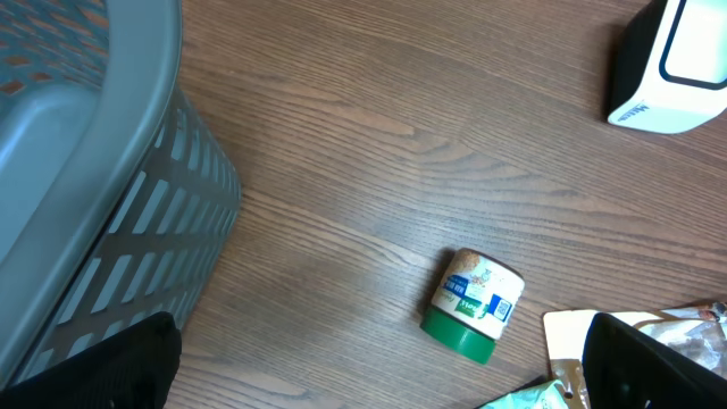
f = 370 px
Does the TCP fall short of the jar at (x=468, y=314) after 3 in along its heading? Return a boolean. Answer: true
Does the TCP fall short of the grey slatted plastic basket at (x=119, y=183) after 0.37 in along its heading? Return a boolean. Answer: true
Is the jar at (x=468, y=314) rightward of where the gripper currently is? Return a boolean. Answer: true
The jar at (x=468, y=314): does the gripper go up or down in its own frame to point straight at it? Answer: down
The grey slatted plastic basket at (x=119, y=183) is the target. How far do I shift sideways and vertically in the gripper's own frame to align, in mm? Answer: 65 mm left and 34 mm up
